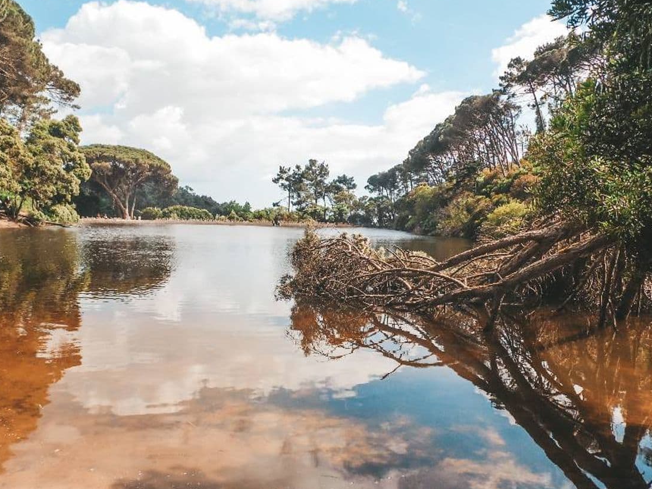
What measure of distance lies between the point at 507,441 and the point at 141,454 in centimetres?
499

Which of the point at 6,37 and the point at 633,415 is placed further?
the point at 6,37

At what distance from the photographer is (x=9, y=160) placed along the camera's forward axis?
44.2 m

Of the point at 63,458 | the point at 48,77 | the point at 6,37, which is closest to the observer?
the point at 63,458

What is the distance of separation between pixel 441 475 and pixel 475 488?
16.3 inches

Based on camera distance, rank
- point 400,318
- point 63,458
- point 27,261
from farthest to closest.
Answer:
1. point 27,261
2. point 400,318
3. point 63,458

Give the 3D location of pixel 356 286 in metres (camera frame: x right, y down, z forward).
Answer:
(1.12, 1.54, 16.77)

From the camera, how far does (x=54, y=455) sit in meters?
5.67

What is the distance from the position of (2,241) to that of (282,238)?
86.0ft

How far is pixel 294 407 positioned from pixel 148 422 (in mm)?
2236

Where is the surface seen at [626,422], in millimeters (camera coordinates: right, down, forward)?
(4636, 2754, 7058)

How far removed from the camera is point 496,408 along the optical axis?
7.73m

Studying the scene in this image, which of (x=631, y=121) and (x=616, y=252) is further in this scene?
(x=616, y=252)

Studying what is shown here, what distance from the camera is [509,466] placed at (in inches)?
230

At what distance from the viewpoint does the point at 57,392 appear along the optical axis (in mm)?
7627

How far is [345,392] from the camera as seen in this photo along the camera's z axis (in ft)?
27.2

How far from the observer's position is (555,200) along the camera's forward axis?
37.6 ft

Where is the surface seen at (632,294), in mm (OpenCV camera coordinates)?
(8235, 1339, 12342)

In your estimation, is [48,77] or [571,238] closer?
[571,238]

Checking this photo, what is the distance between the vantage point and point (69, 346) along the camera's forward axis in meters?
10.2

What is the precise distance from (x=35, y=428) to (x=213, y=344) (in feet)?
15.7

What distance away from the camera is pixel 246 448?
604 cm

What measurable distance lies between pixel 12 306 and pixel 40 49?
49452mm
